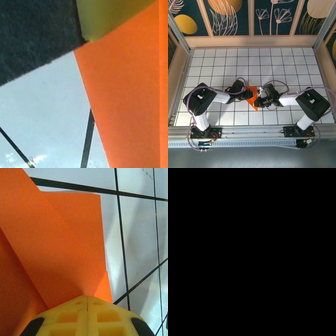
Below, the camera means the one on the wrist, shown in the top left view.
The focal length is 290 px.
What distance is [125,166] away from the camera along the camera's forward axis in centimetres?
10.2

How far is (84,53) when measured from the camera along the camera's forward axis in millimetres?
113

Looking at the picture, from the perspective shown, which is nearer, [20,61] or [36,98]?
[20,61]

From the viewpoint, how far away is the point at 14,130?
18.0 centimetres

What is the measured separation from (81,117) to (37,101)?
3.8 centimetres

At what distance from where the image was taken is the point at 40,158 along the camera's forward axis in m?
0.156

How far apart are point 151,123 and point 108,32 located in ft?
0.154

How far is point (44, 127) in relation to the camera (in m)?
0.148

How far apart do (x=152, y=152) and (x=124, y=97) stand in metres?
0.021

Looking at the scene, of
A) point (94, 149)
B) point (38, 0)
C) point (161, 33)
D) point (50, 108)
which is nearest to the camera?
point (38, 0)

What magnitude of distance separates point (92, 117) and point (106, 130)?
10 mm

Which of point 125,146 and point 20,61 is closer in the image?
point 20,61

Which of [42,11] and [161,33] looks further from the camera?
[161,33]

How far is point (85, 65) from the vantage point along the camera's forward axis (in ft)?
0.373

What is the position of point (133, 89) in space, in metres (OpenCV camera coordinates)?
(0.017, 0.002, 0.096)

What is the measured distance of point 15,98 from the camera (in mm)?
173

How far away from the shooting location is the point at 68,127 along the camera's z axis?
0.427ft

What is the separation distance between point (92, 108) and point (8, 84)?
8.2cm

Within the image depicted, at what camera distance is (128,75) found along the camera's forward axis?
0.097 m

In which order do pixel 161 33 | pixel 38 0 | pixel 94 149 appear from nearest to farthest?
1. pixel 38 0
2. pixel 161 33
3. pixel 94 149

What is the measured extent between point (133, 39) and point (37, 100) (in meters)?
0.074

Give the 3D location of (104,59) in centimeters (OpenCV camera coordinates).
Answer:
(0.7, -0.9, 10.5)

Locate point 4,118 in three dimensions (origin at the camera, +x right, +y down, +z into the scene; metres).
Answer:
(-0.052, 0.023, 0.191)
